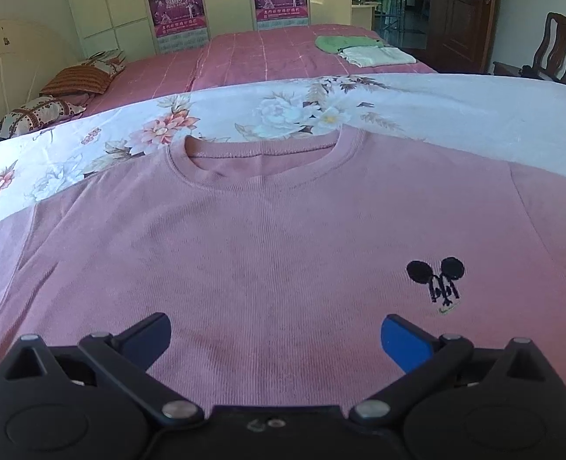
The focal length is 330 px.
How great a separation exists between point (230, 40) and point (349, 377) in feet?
5.836

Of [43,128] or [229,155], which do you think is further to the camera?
[43,128]

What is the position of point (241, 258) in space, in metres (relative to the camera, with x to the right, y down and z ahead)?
(-0.030, 0.021, 0.231)

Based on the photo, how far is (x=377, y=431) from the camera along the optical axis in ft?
0.172

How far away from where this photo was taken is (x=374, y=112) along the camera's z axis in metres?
0.366

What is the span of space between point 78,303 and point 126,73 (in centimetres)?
178.8

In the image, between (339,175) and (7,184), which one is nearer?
(339,175)

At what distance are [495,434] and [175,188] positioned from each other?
0.971 feet

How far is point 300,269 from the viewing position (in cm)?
22.2

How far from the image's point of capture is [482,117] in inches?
13.88

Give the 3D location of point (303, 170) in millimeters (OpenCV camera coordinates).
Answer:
(19, -54, 293)

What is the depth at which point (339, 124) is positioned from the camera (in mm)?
352

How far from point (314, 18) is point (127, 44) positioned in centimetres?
139.5

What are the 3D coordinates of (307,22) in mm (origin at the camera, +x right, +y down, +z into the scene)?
(187, -1542, 2065)

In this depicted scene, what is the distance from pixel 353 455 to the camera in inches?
1.82

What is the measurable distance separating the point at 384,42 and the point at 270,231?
1682 mm

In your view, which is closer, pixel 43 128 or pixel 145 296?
pixel 145 296

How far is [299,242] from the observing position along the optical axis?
9.35 inches

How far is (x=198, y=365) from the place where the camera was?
0.585 feet

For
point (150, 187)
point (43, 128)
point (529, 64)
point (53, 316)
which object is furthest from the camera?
point (529, 64)

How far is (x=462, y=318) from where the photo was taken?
184 millimetres

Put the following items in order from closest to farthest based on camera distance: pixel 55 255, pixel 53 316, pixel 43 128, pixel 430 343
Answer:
pixel 430 343, pixel 53 316, pixel 55 255, pixel 43 128

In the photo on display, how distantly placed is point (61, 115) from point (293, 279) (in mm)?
1397
